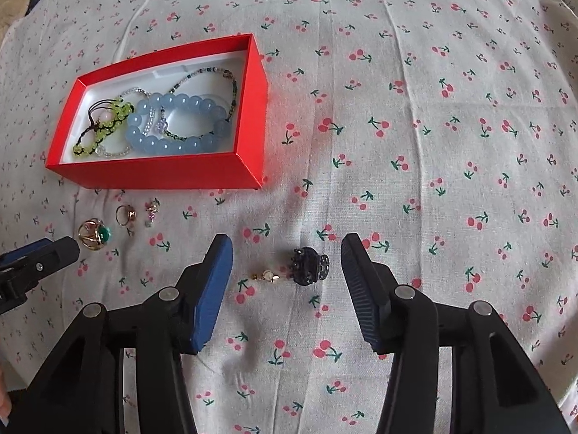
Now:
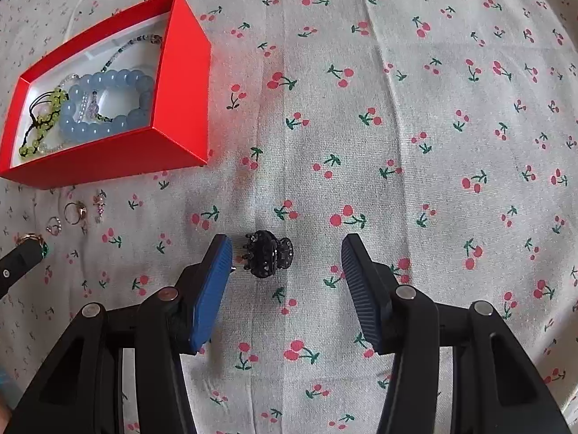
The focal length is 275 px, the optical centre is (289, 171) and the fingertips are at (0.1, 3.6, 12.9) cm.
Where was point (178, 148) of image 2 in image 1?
[248, 174]
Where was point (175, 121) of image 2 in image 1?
[248, 151]
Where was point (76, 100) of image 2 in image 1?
[142, 113]
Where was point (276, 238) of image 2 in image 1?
[318, 254]
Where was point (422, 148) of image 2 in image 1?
[438, 191]
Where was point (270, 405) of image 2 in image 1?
[294, 398]
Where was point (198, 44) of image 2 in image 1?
[262, 84]
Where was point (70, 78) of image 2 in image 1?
[133, 91]
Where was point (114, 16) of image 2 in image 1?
[186, 44]
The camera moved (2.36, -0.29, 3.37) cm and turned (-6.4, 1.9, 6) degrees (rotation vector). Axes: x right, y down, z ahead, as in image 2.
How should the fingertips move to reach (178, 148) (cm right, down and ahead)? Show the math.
Same point in image 1: (248, 174)
Lens distortion: too large to triangulate
Depth by eye ≈ 12.9 cm
Right of the camera ≈ -5.5 cm
Down from the camera ≈ -1.2 cm
From the fingertips = (right, down, depth) − fingertips = (-5.5, -1.2, 12.9) − (0.1, 3.6, 12.9) = (-5.6, -4.8, 0.0) cm
Would the fingertips close on that exact spot? no
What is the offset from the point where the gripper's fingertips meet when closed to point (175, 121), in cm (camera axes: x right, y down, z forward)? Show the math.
Same point in image 1: (248, 151)
Lens distortion: too large to triangulate
Depth by eye ≈ 12.4 cm
Right of the camera ≈ -5.5 cm
Down from the camera ≈ -2.4 cm
From the fingertips = (right, down, depth) − fingertips = (-5.5, -2.4, 12.4) − (0.1, 3.6, 12.9) = (-5.6, -6.0, -0.5) cm
Would the fingertips close on that exact spot? no
